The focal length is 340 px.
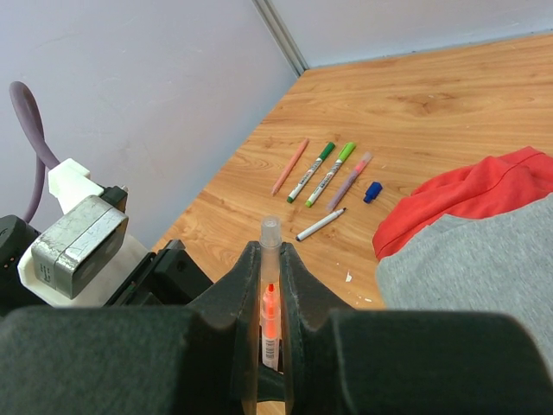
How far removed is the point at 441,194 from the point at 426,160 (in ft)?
0.33

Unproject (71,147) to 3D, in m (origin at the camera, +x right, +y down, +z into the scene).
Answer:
(-0.407, -0.117, 0.669)

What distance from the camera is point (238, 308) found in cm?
7.8

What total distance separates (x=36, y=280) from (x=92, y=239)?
0.137 ft

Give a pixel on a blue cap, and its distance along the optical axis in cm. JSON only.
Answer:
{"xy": [373, 190], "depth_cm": 48.1}

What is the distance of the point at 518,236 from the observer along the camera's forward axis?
304 millimetres

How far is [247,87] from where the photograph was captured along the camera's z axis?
2.896 ft

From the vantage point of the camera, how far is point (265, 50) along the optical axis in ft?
2.93

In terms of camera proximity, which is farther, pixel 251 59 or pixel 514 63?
pixel 251 59

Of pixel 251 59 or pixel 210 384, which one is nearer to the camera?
pixel 210 384

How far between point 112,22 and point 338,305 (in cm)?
78.6

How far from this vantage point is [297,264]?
4.48 inches

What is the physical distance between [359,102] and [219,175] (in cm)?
35.8

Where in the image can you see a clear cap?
(271,232)

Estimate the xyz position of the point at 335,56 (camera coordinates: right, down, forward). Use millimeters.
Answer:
(157, -379, 852)

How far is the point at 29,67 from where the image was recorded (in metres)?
0.60

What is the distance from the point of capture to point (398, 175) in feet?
1.59

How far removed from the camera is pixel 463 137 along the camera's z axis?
0.47 meters
